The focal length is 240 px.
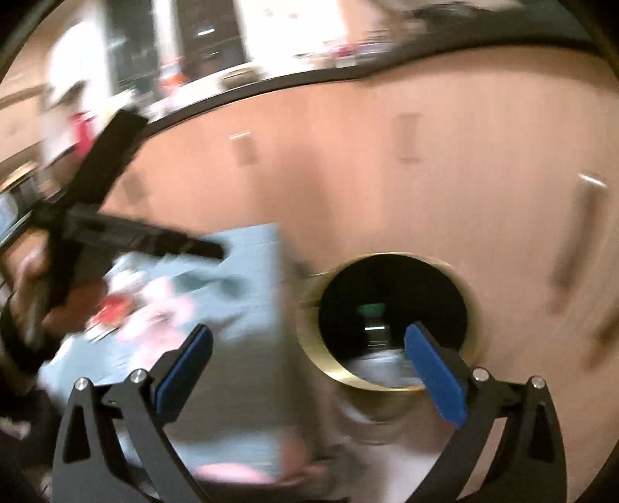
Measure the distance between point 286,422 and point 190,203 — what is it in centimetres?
76.3

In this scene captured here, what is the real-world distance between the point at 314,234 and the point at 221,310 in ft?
1.864

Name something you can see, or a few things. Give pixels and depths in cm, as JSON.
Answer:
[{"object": "bin", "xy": [321, 360], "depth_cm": 26.6}]

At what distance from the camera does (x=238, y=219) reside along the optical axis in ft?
2.597

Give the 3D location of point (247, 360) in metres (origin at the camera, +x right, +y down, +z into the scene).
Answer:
(-0.072, 0.115, 0.244)

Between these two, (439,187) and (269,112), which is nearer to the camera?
(439,187)

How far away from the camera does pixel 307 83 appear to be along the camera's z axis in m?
0.543

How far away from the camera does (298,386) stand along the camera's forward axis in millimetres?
255

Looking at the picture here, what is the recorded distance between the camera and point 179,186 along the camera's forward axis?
0.701 meters

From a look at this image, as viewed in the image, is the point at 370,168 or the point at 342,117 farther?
the point at 370,168

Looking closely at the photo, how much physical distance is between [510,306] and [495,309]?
34 millimetres

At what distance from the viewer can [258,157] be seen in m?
0.667

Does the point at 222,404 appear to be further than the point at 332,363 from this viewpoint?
No

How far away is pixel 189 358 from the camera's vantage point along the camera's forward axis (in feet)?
0.286

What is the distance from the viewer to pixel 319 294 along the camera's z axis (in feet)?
1.156

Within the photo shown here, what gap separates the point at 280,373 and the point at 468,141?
1.178ft

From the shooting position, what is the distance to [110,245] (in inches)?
4.49

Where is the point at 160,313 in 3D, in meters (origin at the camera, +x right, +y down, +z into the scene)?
(-0.247, 0.092, 0.326)
